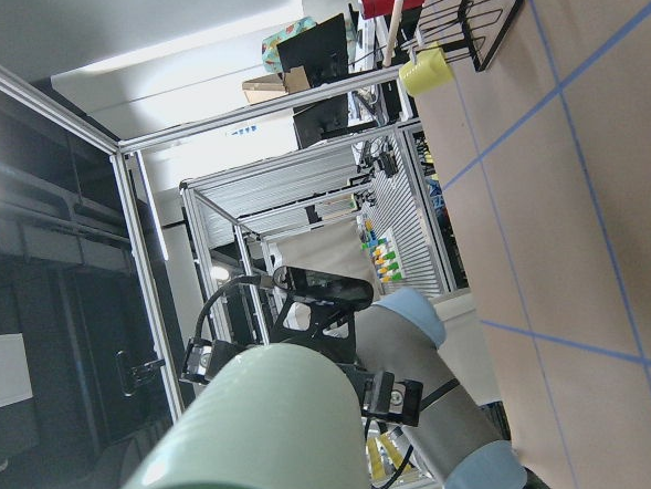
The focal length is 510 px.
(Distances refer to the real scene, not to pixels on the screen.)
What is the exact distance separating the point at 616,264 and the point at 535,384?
568 mm

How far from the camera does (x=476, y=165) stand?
1169mm

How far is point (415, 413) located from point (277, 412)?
0.214m

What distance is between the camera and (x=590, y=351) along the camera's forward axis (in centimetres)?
87.1

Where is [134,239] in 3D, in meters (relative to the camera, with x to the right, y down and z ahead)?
(-0.562, -0.015, 1.497)

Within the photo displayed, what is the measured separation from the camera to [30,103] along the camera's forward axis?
111.7 centimetres

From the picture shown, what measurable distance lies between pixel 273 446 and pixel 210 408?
0.95 inches

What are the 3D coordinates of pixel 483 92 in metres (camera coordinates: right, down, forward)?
(0.315, -0.303, 1.014)

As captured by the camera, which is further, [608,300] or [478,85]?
[478,85]

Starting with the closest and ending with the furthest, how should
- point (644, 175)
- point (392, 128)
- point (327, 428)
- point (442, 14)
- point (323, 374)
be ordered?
point (327, 428), point (323, 374), point (644, 175), point (442, 14), point (392, 128)

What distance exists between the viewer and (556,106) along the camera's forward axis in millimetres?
757

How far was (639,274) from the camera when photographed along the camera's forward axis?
2.206 ft

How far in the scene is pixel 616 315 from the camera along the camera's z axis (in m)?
0.756

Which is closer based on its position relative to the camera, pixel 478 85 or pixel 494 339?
pixel 478 85

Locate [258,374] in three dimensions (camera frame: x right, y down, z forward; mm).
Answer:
(-19, 37, 147)

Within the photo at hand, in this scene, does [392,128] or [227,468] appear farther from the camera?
[392,128]

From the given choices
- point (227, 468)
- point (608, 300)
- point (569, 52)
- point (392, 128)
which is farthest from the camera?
point (392, 128)

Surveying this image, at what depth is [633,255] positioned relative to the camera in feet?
2.200

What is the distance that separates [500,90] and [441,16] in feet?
0.964

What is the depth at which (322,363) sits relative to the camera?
0.161 m

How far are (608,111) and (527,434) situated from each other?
3.338 ft

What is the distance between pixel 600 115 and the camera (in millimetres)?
656

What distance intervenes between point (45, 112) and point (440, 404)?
1.105 meters
